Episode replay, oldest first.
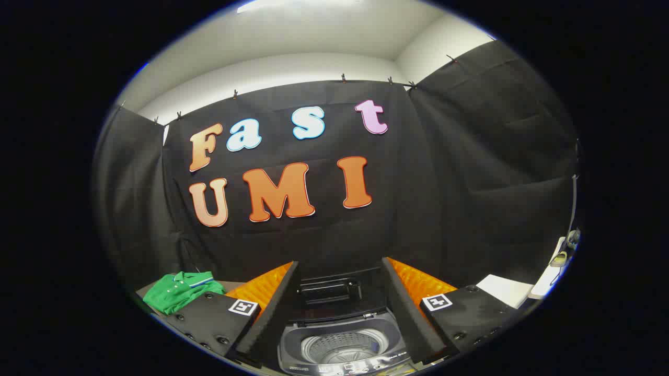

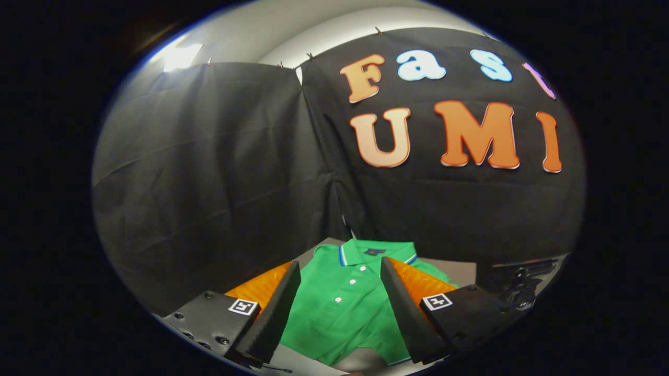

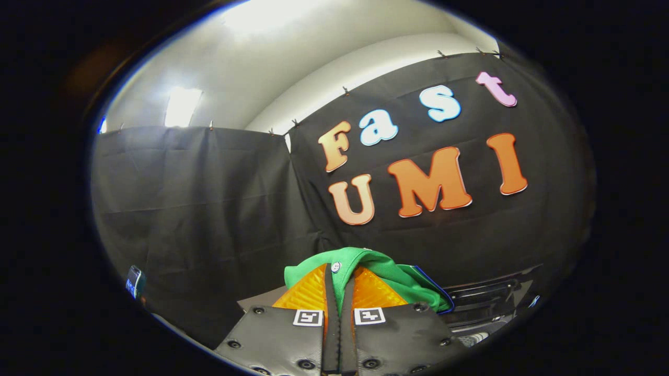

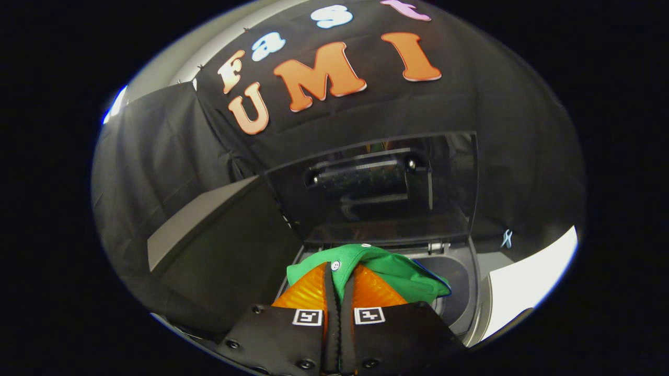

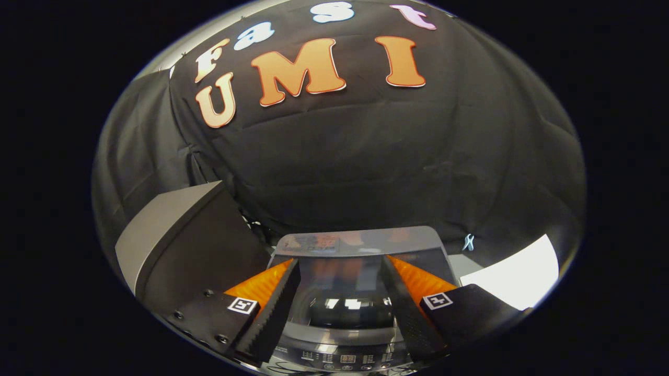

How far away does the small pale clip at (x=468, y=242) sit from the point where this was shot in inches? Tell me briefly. 35.5 inches or so.
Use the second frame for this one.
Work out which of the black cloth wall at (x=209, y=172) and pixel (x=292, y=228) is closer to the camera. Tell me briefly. The black cloth wall at (x=209, y=172) is closer to the camera.
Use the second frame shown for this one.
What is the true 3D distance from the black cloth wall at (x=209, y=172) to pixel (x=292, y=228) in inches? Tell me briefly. My estimate is 24.0 inches.
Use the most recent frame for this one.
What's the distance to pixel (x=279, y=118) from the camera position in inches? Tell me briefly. Approximately 25.2 inches.
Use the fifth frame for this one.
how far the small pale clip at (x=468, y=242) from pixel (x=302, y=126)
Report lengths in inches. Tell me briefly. The distance is about 51.0 inches.
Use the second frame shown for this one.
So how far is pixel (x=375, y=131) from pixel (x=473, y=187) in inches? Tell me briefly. My estimate is 23.8 inches.
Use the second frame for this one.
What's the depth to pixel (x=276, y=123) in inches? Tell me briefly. Somewhere near 35.0 inches.
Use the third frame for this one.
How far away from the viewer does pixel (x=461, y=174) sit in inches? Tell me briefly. Looks like 25.2 inches.
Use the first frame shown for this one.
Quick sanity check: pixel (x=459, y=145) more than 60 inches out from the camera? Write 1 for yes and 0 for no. 0
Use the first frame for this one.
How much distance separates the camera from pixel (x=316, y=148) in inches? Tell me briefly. Maybe 37.0 inches.
